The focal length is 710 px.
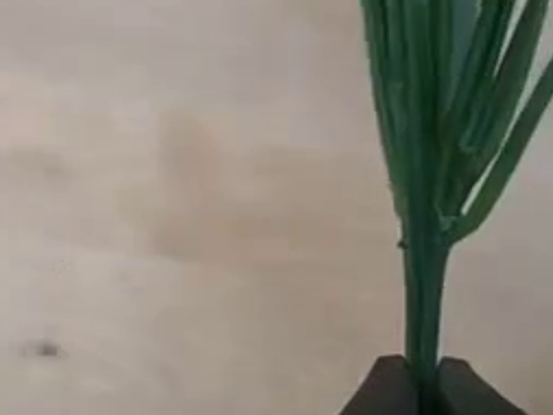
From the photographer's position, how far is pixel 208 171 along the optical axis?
0.749ft

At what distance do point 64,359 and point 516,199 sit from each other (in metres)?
0.16

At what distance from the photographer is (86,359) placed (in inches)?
9.12

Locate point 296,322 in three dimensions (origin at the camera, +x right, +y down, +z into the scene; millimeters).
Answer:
(7, 37, 227)

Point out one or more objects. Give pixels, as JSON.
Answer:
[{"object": "white spray", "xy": [425, 66]}]

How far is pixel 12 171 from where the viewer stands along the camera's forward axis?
23.2 cm

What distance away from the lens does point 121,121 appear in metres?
0.23

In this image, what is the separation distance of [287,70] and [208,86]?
0.03 meters

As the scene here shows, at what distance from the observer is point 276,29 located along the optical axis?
227mm

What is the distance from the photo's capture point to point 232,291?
0.23 meters

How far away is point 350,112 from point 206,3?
0.06 metres

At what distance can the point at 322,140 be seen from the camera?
0.742 feet

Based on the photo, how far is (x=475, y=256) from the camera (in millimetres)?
238

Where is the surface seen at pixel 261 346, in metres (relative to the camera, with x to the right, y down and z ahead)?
(-0.004, 0.045, 0.228)
